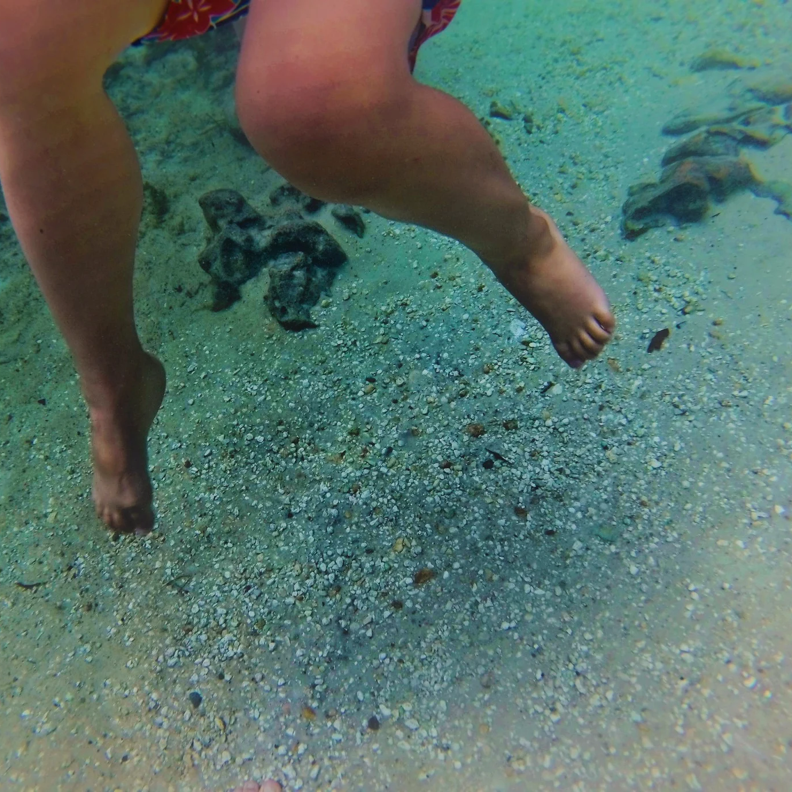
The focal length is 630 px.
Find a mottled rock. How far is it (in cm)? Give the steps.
Position in the image: (270, 247)
Edges: (200, 204), (325, 288)
Apparent size = sqrt((325 - 200)**2 + (288 - 204)**2) = 151 px
True size ~ 25.0 cm
Depth = focal length * true size / apparent size = 630 * 25.0 / 151 = 104.3 cm
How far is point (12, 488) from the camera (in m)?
0.952
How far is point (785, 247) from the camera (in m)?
0.925
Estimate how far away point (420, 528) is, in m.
0.741
